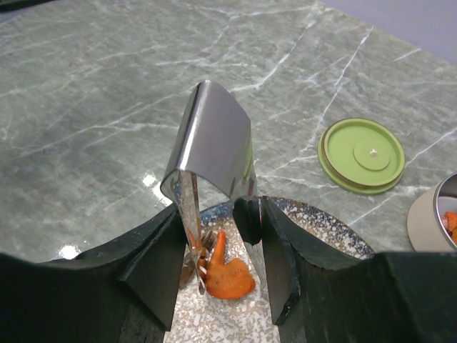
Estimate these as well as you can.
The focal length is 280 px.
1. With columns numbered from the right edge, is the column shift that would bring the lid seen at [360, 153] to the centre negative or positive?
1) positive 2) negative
1)
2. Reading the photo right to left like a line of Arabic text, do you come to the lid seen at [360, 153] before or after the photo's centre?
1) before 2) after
1)
